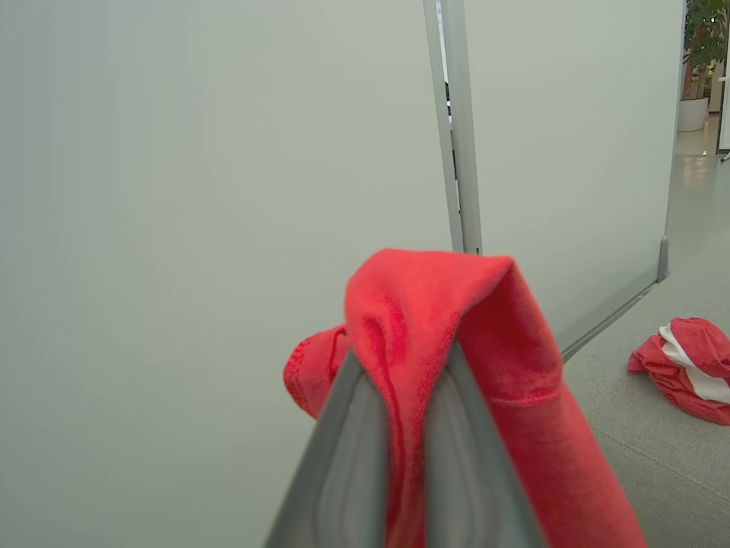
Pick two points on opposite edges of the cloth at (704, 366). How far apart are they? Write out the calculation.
Physical span ≈ 11.6 cm
Endpoints: (682, 409), (723, 333)
Span in pixels = sqrt((723 - 682)^2 + (409 - 333)^2) = 86 px
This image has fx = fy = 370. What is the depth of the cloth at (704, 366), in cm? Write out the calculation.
Depth = focal length * physical span / span in pixels = 370 * 11.6 / 86 = 49.9 cm
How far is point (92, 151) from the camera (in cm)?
38.0
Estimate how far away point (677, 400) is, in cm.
49.5
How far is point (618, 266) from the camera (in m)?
1.199
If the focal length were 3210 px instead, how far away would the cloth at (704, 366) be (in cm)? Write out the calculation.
Depth = focal length * physical span / span in pixels = 3210 * 11.6 / 86 = 433.0 cm
